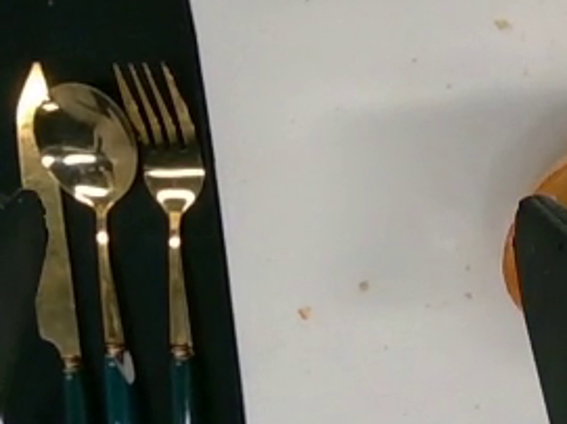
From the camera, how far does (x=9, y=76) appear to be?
303 mm

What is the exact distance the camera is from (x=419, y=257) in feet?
0.89

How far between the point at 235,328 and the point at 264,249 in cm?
3.1

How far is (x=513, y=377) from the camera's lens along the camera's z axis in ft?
0.89

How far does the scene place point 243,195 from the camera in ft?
0.91

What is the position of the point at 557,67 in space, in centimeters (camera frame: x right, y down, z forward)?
(8.3, -4.4, 24.4)

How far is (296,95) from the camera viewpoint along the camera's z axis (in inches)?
10.37

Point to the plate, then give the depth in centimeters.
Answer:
(413,301), 27.5 centimeters

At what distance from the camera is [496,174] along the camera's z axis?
258 mm

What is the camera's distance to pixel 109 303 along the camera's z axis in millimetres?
311

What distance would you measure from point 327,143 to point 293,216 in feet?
0.09

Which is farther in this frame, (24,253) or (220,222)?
(220,222)

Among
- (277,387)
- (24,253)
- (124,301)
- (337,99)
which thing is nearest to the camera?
(24,253)

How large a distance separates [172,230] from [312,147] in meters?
0.06

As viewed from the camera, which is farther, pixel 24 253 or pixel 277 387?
pixel 277 387

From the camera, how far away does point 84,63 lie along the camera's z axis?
295 mm

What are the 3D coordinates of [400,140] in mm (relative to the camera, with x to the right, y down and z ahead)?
(38, -23, 262)

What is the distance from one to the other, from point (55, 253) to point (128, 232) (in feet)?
0.10
